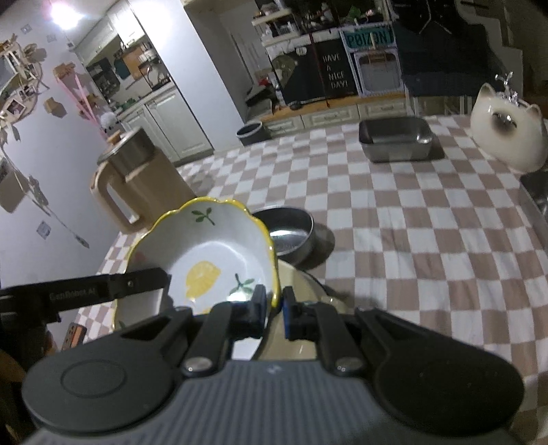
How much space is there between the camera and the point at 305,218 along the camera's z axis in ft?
1.149

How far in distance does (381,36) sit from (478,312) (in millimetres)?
1932

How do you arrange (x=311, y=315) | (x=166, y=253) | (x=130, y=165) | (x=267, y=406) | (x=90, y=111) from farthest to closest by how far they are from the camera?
1. (x=90, y=111)
2. (x=130, y=165)
3. (x=166, y=253)
4. (x=311, y=315)
5. (x=267, y=406)

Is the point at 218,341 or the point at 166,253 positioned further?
the point at 166,253

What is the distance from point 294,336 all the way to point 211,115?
7.730ft

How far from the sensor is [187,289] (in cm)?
18.4

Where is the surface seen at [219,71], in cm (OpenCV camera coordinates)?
(-46.1, -133.6, 176.3)

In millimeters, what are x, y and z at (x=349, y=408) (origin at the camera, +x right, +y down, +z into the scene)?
(15, 36, 42)

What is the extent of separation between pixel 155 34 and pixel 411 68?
205.6cm

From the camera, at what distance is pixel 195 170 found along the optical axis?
2.204 feet

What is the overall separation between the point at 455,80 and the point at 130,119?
2.988 metres

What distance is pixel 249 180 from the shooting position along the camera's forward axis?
1.742 ft

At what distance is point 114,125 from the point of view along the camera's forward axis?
983mm

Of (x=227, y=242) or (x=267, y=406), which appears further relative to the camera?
(x=227, y=242)

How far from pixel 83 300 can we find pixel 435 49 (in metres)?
2.111

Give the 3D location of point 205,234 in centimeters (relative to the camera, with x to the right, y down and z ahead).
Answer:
(-5.5, 0.2, 19.7)

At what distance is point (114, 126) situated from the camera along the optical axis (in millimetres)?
979

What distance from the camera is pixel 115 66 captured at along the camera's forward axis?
82.88 inches

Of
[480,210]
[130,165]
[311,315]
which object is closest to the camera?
[311,315]

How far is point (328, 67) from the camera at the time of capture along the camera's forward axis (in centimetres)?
165.5

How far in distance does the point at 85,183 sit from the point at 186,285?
106.2 centimetres

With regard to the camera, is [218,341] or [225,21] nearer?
[218,341]

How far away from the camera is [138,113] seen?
7.059 ft
